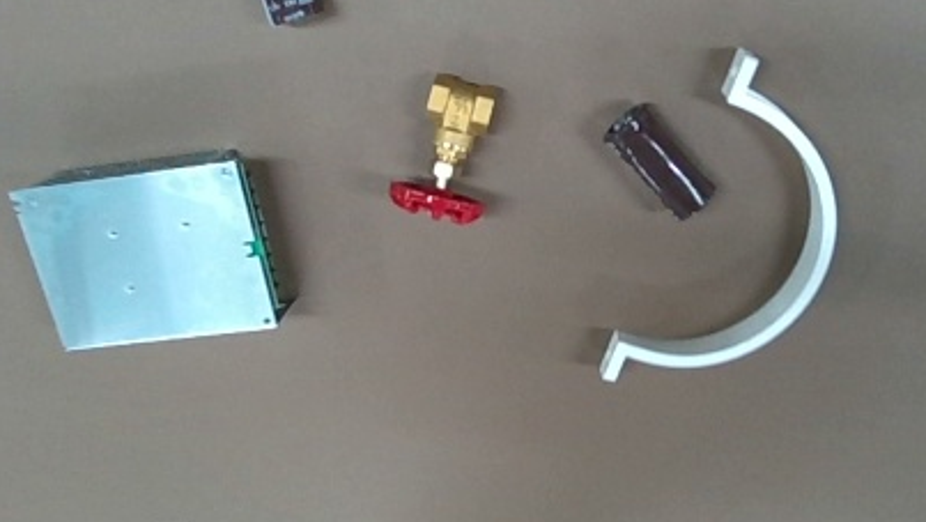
[request] Suppose the image were accidentally flipped top-to-bottom. On which side of centre would the grey metal box located at 152,249 then be, left or right?
[reply] left
[request] Would the horizontal pixel coordinate of the centre be smaller than that of the dark electrolytic capacitor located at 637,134?
[reply] yes
[request] To push the dark electrolytic capacitor off the nearer of the photo's left and right edges, which side of it do I poke, left or right?
[reply] left
